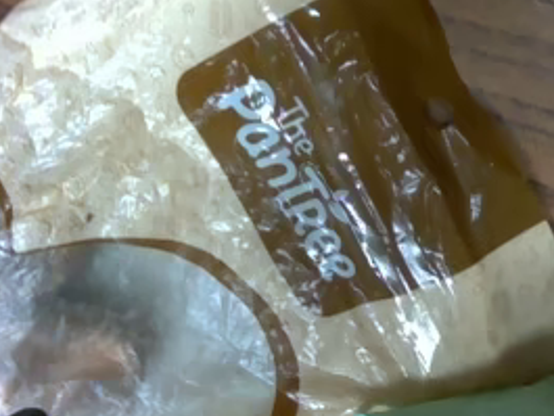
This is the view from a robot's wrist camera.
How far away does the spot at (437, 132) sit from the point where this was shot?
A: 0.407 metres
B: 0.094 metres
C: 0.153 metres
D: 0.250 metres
C: 0.153 metres
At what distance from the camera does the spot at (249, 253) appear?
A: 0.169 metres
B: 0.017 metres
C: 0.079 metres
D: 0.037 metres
A: 0.169 metres
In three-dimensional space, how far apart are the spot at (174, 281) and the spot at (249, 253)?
0.020 metres
